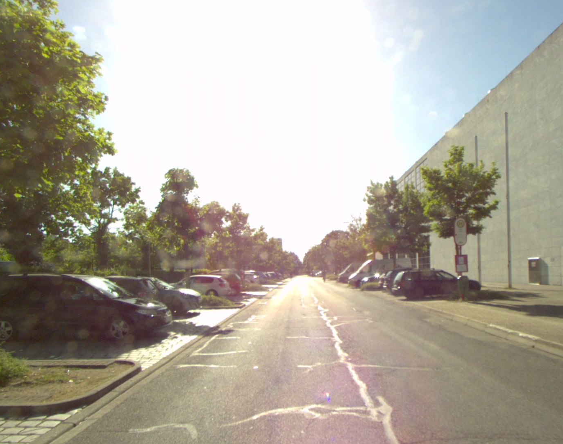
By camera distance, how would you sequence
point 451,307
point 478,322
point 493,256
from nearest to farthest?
1. point 478,322
2. point 451,307
3. point 493,256

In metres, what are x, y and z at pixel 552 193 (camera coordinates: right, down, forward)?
(16.81, -1.71, 22.68)

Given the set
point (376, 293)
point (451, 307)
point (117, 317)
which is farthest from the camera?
point (376, 293)

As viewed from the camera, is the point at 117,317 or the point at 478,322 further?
the point at 478,322

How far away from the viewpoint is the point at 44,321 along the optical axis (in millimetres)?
8515

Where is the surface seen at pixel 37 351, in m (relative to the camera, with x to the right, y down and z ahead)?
(-5.39, 2.89, 8.24)

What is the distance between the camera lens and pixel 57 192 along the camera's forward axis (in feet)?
22.4

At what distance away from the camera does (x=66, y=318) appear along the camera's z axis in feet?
27.9

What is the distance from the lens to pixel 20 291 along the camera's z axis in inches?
353

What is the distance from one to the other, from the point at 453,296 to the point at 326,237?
56890 millimetres

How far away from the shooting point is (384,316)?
12.5 meters

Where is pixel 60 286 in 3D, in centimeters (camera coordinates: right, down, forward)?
(-516, 156, 893)

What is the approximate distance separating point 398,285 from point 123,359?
14.3 meters

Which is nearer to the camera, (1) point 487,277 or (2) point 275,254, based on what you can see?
(1) point 487,277

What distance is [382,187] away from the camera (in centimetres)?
2730

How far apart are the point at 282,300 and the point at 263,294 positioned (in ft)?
18.8

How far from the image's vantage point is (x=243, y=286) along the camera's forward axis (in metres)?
25.9

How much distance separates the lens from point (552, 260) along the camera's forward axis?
22203 mm

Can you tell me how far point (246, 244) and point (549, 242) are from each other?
20.8 meters

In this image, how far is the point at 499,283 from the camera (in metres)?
28.0

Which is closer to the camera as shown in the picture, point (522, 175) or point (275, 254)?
point (522, 175)

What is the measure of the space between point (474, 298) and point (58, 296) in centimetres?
1519

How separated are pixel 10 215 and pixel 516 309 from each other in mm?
21857
